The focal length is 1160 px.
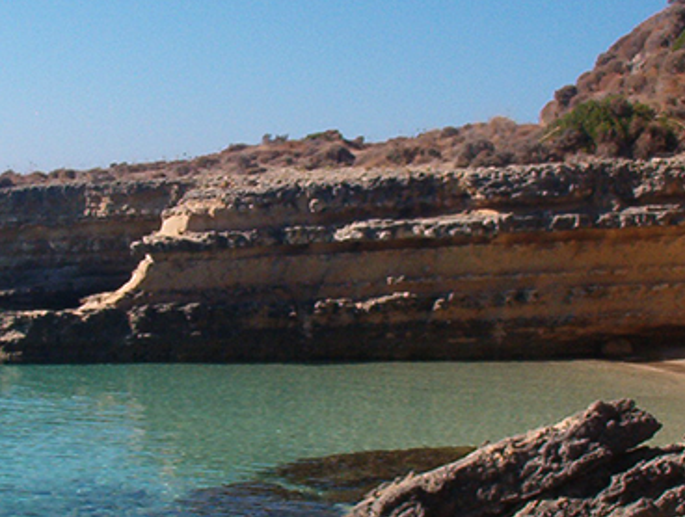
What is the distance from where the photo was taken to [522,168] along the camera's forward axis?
2473cm

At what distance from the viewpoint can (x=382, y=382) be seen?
21943 millimetres

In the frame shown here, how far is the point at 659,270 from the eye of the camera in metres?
24.5

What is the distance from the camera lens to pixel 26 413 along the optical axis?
1873 cm

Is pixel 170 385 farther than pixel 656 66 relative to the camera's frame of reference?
No

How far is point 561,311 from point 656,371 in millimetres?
2458

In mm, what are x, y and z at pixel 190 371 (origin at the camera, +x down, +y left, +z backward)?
(2317, 3120, -23536)

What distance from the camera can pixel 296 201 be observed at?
2540 cm

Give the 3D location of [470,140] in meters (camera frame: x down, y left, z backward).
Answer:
(-3.09, -3.31, -31.30)

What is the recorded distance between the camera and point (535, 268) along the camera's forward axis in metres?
24.6

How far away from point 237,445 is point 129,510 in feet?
12.5

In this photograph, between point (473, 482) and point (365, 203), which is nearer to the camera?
point (473, 482)

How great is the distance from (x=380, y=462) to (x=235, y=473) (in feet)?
6.28

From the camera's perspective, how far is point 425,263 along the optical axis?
24741mm

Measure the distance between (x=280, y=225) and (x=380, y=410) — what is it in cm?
748

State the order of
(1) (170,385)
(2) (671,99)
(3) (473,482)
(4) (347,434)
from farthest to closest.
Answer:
1. (2) (671,99)
2. (1) (170,385)
3. (4) (347,434)
4. (3) (473,482)

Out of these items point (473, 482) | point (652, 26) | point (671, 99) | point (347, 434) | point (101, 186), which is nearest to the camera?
point (473, 482)

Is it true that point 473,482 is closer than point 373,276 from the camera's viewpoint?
Yes

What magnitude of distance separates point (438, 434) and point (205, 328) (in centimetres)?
899

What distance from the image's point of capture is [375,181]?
83.2ft

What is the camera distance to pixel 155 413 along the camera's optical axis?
18835mm

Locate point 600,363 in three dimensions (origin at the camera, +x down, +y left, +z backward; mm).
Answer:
(2140, -5148, -23883)

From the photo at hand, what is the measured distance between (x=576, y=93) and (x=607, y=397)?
3265 cm
